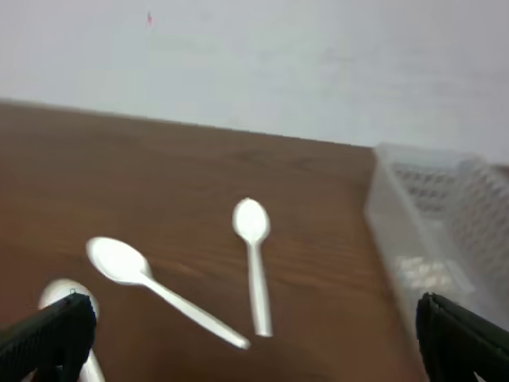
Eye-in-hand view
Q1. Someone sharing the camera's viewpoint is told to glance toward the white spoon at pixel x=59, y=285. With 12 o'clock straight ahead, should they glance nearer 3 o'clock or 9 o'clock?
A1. 9 o'clock

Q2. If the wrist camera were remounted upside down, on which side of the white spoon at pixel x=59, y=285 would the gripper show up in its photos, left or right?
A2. Left

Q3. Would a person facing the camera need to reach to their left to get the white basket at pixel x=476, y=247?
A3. Yes

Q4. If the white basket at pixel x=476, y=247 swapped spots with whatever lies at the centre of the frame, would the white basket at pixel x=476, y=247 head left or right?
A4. Left

